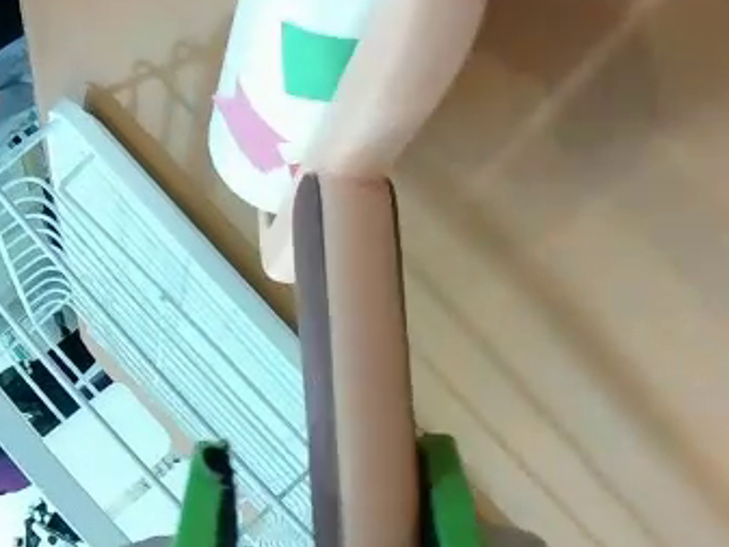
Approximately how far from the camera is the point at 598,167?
0.187 m

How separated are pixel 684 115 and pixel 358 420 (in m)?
0.096

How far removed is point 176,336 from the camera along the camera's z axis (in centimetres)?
44.2

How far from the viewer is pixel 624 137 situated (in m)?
0.175

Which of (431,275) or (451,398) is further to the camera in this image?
(451,398)

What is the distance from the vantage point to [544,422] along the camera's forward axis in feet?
0.921

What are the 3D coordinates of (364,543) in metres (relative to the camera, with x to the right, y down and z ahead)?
(0.000, 0.044, 0.123)

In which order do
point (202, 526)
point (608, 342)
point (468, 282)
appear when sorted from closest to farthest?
point (202, 526) → point (608, 342) → point (468, 282)

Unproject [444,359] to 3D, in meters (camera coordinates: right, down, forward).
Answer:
(0.031, 0.034, 0.305)

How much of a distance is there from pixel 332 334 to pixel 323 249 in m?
0.015

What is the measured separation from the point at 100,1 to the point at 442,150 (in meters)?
0.195

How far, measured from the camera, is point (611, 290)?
21.0cm

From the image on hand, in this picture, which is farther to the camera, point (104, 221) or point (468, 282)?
point (104, 221)

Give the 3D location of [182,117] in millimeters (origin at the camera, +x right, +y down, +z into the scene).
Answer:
(-81, -70, 342)

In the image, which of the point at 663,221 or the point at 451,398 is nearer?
the point at 663,221

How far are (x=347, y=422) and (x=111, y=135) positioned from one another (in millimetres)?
305

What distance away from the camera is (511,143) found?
205 mm

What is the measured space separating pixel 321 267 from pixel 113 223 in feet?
0.987

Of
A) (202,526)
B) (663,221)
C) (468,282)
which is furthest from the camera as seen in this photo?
(468,282)

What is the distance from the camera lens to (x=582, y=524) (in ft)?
1.009

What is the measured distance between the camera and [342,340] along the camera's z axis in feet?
0.437

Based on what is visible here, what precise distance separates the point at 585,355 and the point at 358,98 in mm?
138

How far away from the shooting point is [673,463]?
23.6cm
